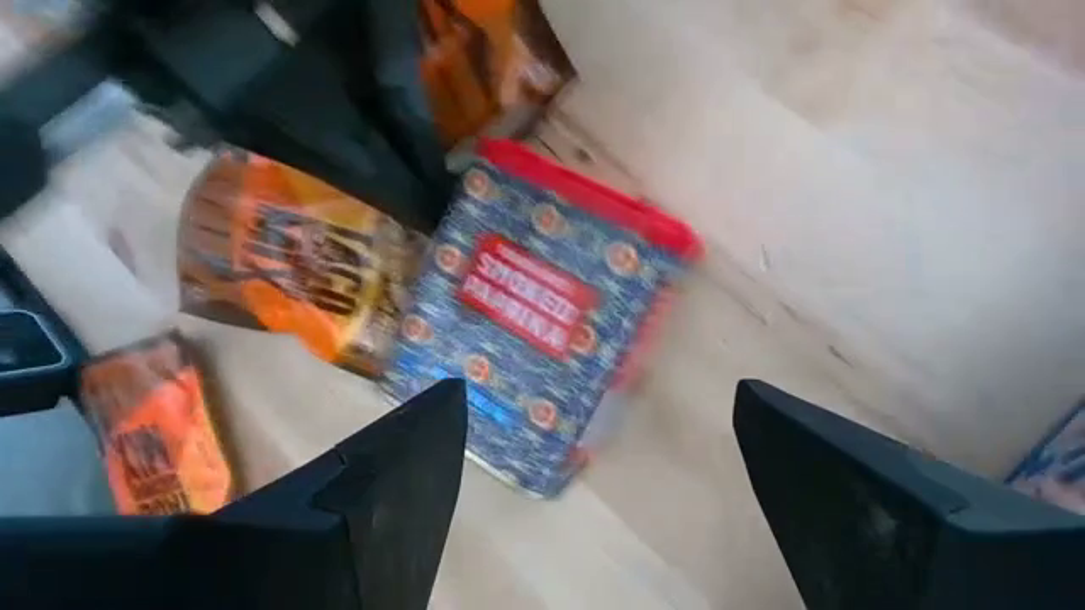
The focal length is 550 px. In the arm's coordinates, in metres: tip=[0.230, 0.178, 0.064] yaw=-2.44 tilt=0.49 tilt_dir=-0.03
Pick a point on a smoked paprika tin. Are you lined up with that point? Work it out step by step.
Smoked paprika tin: at (555, 263)
Spot straight below the gripper: (669, 356)
Gap right in the image ~ -0.023 m
Gap up in the image ~ 0.029 m
Image right, in the arm's axes = (cos(yaw), sin(yaw)) = (cos(-2.44), sin(-2.44)) = (-0.764, -0.645)
Image up, in the arm's axes = (-sin(yaw), cos(yaw)) = (0.645, -0.764)
Move = gap right * image right + gap up * image up = -0.023 * (-0.764, -0.645) + 0.029 * (0.645, -0.764) = (0.036, -0.007) m
Goal = tip + move = (0.230, 0.178) + (0.036, -0.007) = (0.266, 0.171) m
Length of the move = sqrt(0.036**2 + (-0.007)**2) = 0.037 m
Lined up (within 0.02 m)? 0.037 >= 0.02, so no
